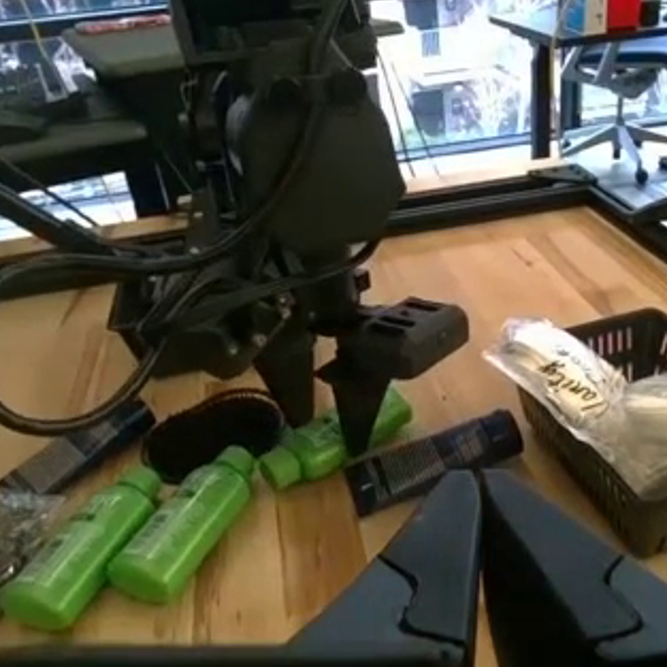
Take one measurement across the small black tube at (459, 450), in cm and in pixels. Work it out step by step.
Physical size ≈ 10.3 cm
Endpoints: (350, 493), (519, 427)
Apparent size = √((519 − 350)² + (493 − 427)²) = 181 px
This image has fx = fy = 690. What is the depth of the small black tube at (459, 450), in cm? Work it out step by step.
Depth = focal length × physical size / apparent size = 690 × 10.3 / 181 = 39.3 cm
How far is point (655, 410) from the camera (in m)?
0.319
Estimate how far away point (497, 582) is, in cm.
8.7
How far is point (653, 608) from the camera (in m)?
0.063
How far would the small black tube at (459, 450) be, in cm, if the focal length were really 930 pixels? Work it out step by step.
Depth = focal length × physical size / apparent size = 930 × 10.3 / 181 = 52.9 cm
